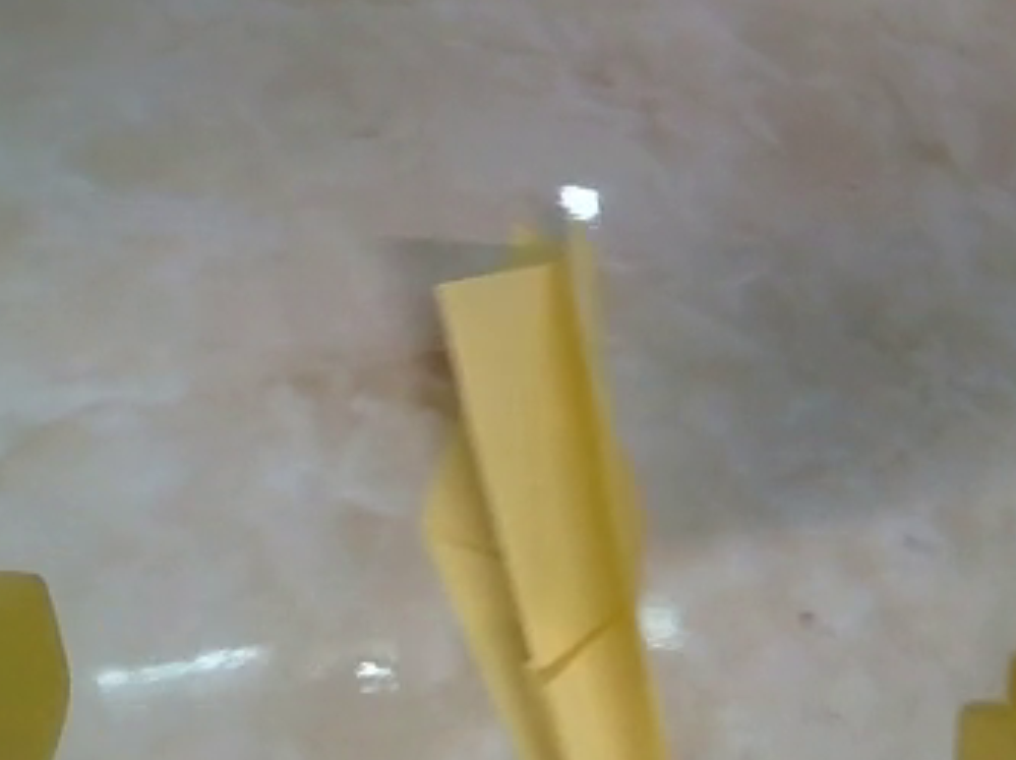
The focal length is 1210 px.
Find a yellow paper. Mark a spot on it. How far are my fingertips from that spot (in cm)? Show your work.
Where the fingertips would meet: pixel (576, 641), depth ≈ 9.4 cm
Yellow paper: pixel (535, 511), depth ≈ 31.9 cm
Forward = object depth - fingertip depth = 31.9 - 9.4 = 22.5 cm
Right of the fingertips ≈ -0.9 cm
Down from the fingertips ≈ 4.8 cm
Distance = √(forward² + right² + down²) = √(22.5² + (-0.9)² + 4.8²) = 23.0 cm
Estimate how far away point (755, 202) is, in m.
0.412
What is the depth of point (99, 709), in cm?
26.6
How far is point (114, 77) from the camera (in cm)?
31.6
